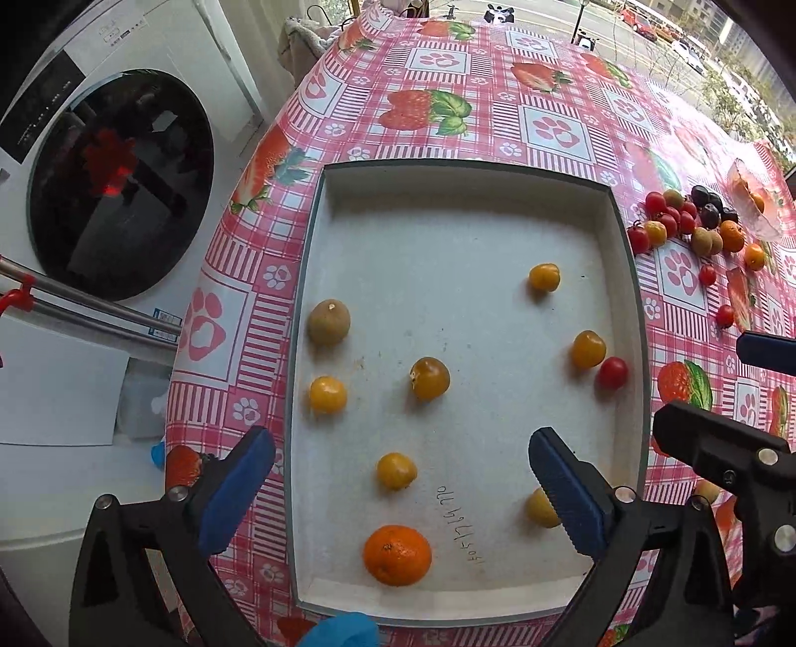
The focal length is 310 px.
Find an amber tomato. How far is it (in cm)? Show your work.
Location: (429, 378)
Edge pixels: (418, 359), (439, 396)
Size in pixels = sqrt((439 - 418)**2 + (396 - 359)**2) = 43 px
True size ~ 2.3 cm
Depth = focal length * true size / size in pixels = 310 * 2.3 / 43 = 16.6 cm
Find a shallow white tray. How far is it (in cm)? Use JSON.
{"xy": [448, 279], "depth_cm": 19.6}
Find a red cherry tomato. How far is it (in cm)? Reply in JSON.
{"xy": [612, 372], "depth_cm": 16.3}
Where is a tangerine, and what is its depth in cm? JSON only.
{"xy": [397, 555], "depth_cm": 13.5}
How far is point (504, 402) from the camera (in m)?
0.178
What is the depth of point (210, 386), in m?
0.175
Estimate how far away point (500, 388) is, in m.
0.180
